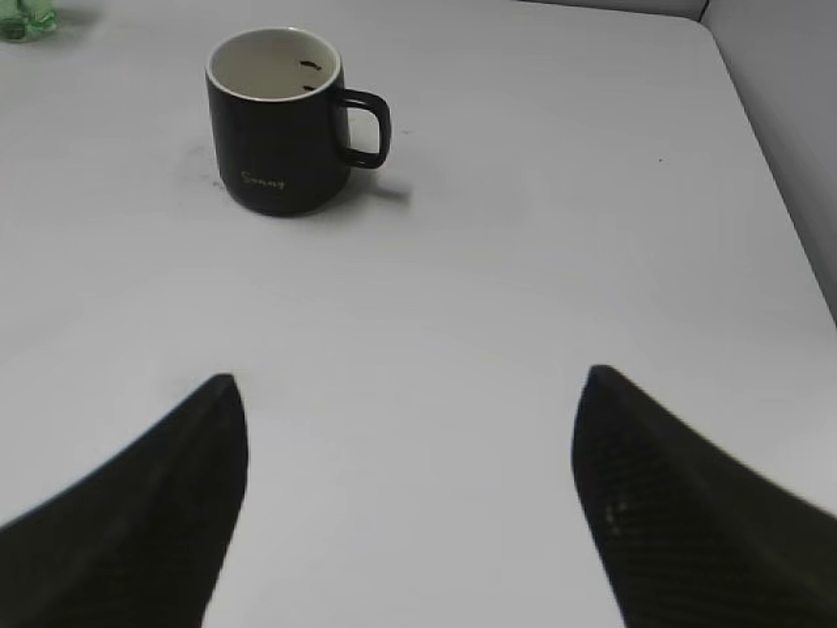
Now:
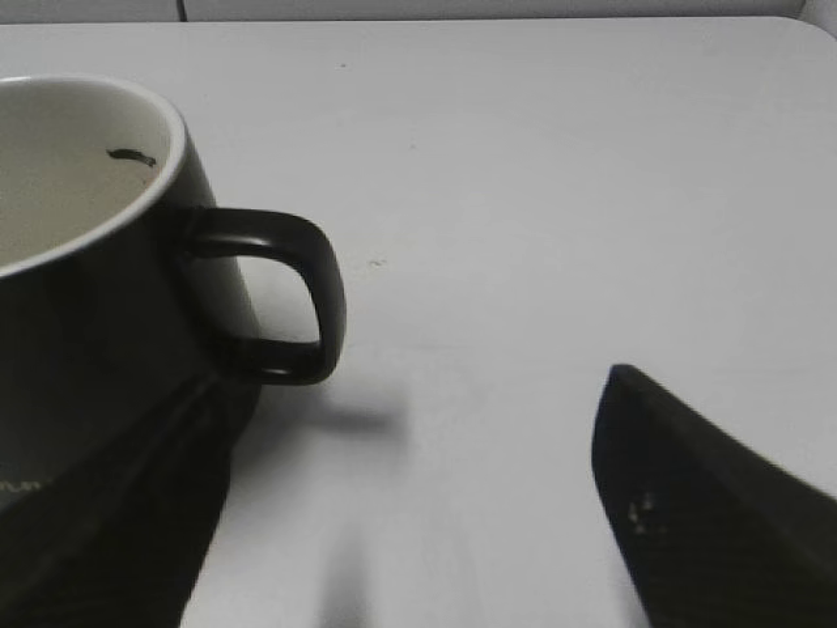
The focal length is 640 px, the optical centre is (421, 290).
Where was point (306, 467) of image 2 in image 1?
[365, 208]
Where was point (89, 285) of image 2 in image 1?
[309, 109]
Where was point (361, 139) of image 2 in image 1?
[407, 67]
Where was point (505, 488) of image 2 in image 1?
[446, 226]
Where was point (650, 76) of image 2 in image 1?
[585, 49]
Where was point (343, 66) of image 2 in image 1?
[402, 20]
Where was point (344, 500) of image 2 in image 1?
[380, 221]
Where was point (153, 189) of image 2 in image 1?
[331, 79]
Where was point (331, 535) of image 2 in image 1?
[373, 231]
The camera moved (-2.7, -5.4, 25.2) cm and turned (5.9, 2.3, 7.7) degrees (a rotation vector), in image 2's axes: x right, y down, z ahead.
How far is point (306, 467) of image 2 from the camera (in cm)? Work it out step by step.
Match in image 1: (365, 208)
Lens distortion: small
Corrected for the turn = (365, 208) rotated by (-5.9, -2.3, -7.7) degrees = (333, 284)
Parallax in y = 284 − 467 = -183 px
Pixels from centre = 284 − 290 = -6 px
Depth = (focal length × move down − pixels from centre × move ahead) ÷ parallax = (640 × (-5.4) − (-6) × 25.2) ÷ (-183) = (-3456 − (-151.2)) ÷ (-183) = -3304.8 ÷ (-183) = 18.1 cm
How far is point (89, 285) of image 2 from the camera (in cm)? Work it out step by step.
Match in image 1: (309, 109)
Lens distortion: small
Corrected for the turn = (309, 109) rotated by (-5.9, -2.3, -7.7) degrees = (267, 195)
Parallax in x = 267 − 89 = 178 px
Pixels from centre = 267 − 421 = -154 px
Depth = (focal length × move right − pixels from centre × move ahead) ÷ parallax = (640 × (-2.7) − (-154) × 25.2) ÷ 178 = (-1728 − (-3880.8)) ÷ 178 = 2152.8 ÷ 178 = 12.1 cm
